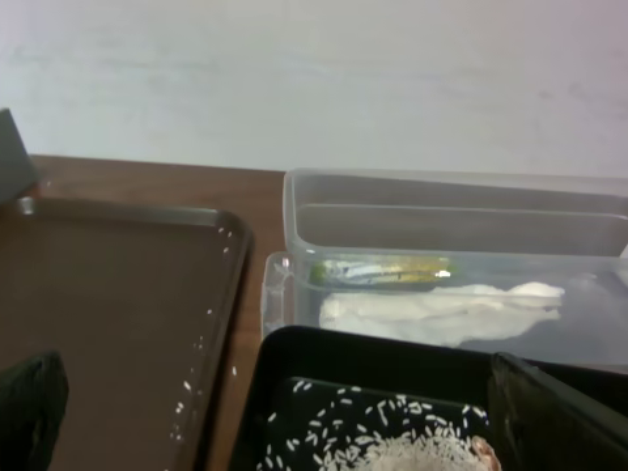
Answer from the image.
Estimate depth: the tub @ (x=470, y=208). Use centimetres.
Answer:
39.4
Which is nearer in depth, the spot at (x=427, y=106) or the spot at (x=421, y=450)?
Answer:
spot at (x=421, y=450)
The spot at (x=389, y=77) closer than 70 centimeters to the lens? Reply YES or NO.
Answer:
YES.
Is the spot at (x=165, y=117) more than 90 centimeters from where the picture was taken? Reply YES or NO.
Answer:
NO.
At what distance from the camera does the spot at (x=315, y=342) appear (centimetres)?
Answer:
29.0
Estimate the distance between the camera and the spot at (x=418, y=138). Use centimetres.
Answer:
58.7
